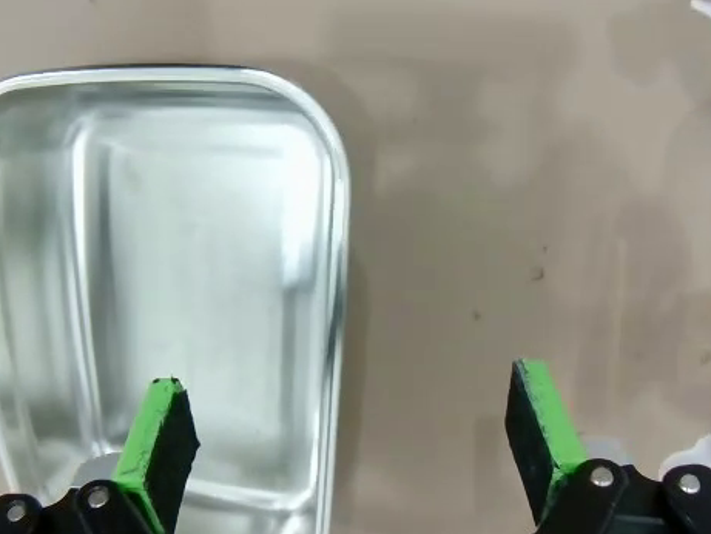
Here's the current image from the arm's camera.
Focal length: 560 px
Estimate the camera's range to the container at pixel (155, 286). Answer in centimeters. 20.8cm
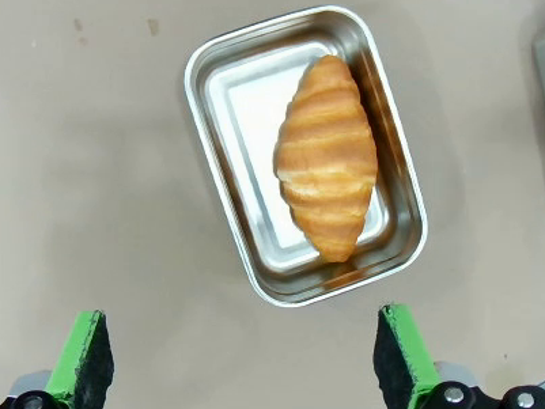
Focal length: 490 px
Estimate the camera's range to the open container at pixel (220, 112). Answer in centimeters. 35.4cm
